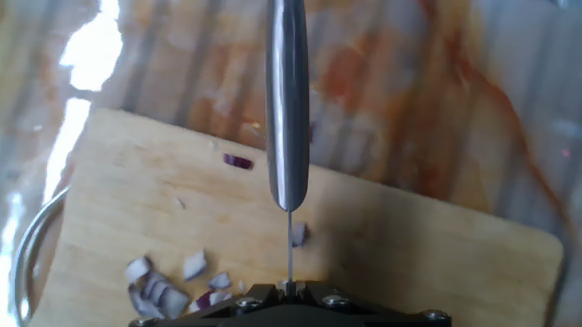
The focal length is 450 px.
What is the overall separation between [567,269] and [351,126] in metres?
0.18

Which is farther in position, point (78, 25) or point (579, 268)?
point (78, 25)

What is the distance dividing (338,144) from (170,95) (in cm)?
12.8

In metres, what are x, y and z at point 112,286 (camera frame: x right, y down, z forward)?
(-0.121, 0.084, 0.312)

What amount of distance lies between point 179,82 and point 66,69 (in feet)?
0.28

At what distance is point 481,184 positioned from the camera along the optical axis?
316 millimetres

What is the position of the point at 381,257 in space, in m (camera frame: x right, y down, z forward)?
(0.061, 0.063, 0.302)

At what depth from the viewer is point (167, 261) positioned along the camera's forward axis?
1.019 feet

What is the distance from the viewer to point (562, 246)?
0.971 feet

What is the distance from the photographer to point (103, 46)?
339mm

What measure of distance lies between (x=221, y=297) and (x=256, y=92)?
0.14m

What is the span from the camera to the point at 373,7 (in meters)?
0.33

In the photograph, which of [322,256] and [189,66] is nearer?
[322,256]

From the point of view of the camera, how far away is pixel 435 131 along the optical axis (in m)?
0.32

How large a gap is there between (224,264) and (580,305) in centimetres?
24.6

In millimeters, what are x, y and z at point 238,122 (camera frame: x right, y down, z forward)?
(-38, -30, 330)

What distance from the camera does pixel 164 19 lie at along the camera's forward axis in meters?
0.34

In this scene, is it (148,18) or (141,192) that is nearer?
(141,192)

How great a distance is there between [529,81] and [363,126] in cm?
12.0

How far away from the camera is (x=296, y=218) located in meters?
0.31

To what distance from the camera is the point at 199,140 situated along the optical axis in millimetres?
314
